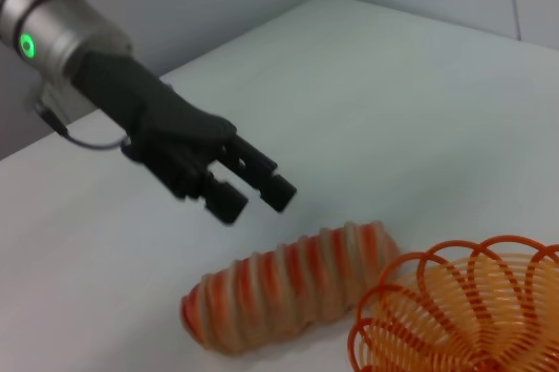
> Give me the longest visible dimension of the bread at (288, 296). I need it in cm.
about 14.2cm
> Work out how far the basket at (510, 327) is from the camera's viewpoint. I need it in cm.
about 34.7cm
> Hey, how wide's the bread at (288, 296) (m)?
about 0.054m
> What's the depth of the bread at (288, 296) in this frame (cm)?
about 39.9cm
